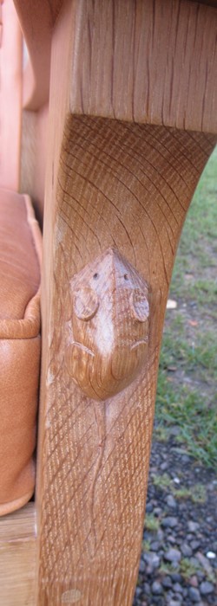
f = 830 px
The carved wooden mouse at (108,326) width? ~31 millimeters
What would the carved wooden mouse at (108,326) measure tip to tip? ~60 millimeters
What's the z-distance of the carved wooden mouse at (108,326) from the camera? ~326 millimeters
